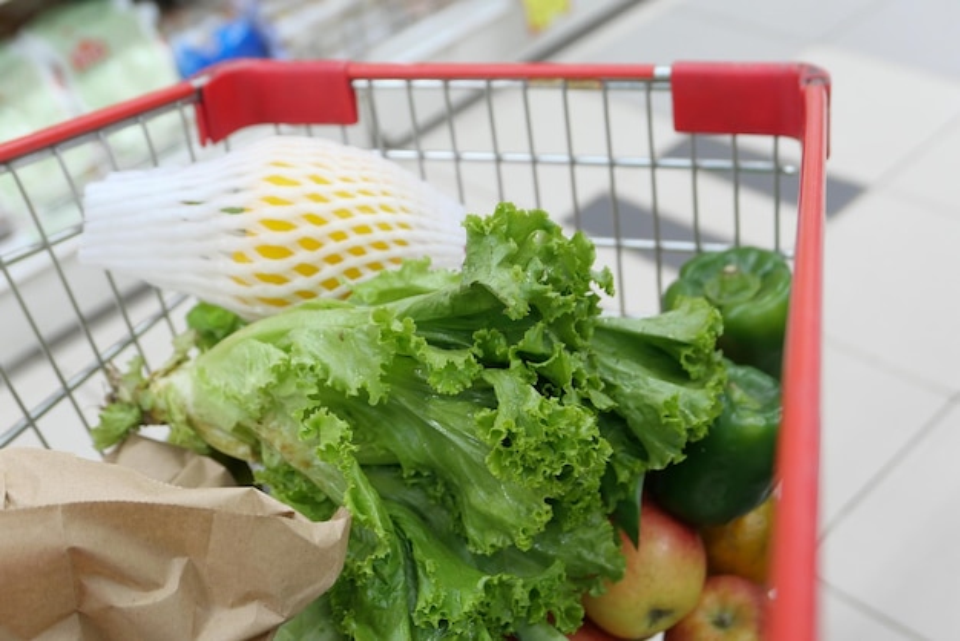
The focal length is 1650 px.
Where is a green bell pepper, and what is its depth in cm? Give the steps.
Position in the image: (726, 456)
Edges: (686, 520), (773, 378)
Size in pixels = sqrt((773 - 686)^2 + (520 - 378)^2) = 167 px
Actual size: about 8.9 cm
Distance from the camera = focal length * actual size / size in pixels = 1650 * 8.9 / 167 = 87.9 cm
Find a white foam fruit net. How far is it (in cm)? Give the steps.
Position in the image: (267, 224)
Edges: (83, 230), (463, 212)
Size in pixels = sqrt((463 - 83)^2 + (230 - 212)^2) = 380 px
Actual size: about 20.8 cm
Distance from the camera = focal length * actual size / size in pixels = 1650 * 20.8 / 380 = 90.3 cm
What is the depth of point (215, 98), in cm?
97.5
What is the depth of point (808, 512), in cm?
60.2
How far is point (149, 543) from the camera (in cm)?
73.1
